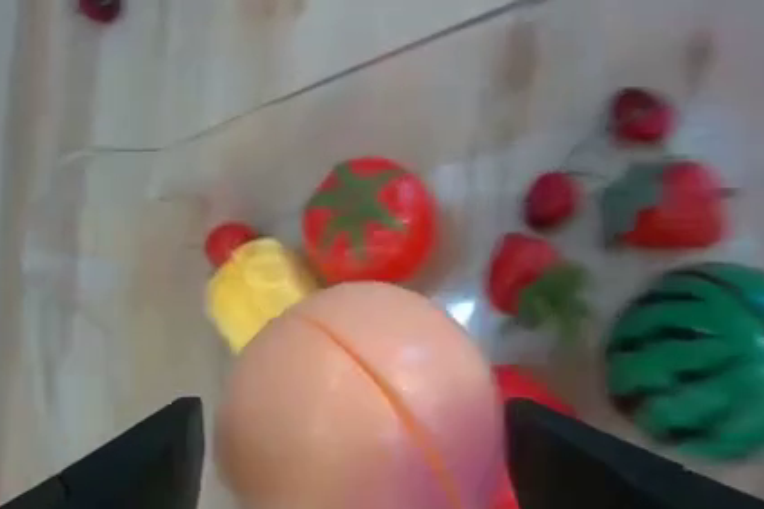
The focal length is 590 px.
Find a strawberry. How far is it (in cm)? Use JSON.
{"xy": [663, 208], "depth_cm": 20.5}
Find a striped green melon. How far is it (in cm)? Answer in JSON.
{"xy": [719, 360], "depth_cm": 16.6}
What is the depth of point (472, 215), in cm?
25.7
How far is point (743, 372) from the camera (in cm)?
16.3
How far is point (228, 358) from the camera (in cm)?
30.3
